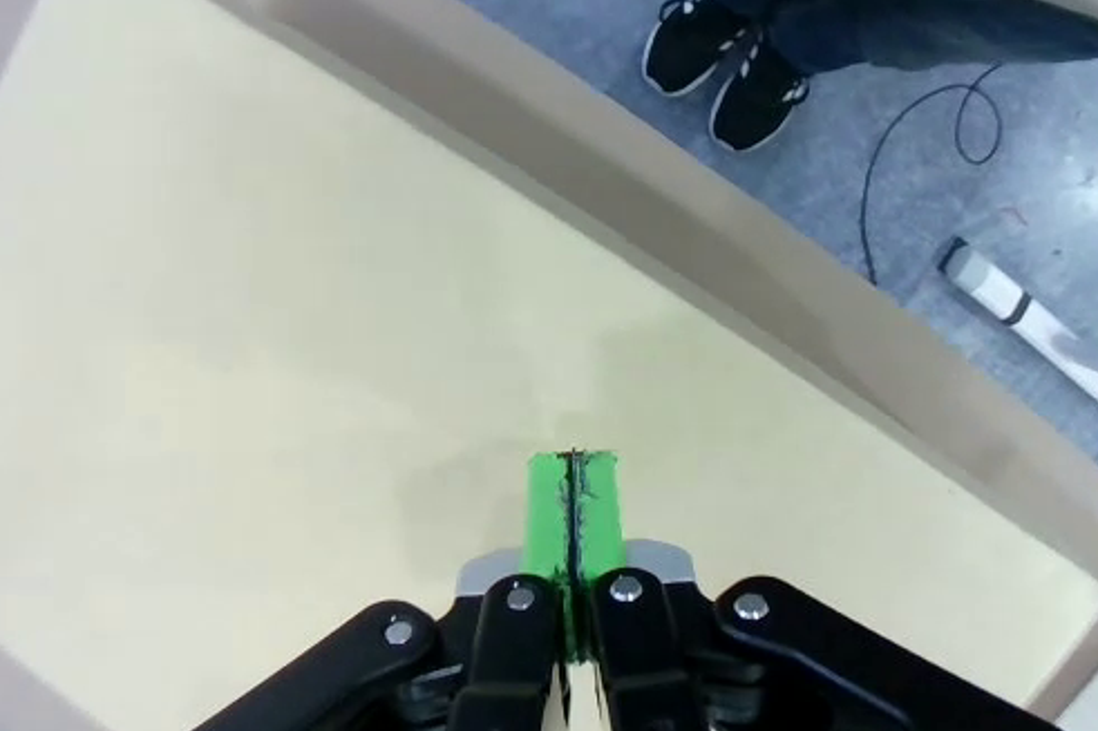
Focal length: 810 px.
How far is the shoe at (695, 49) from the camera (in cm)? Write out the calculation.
Real span ≈ 10.2 cm
Endpoints: (660, 22), (717, 66)
Span in the image = √((717 − 660)² + (66 − 22)²) = 72 px
Distance = focal length × real span ÷ span in the image = 810 × 10.2 ÷ 72 = 114.8 cm
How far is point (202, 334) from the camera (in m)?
0.167
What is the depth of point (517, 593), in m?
0.102
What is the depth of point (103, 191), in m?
0.160
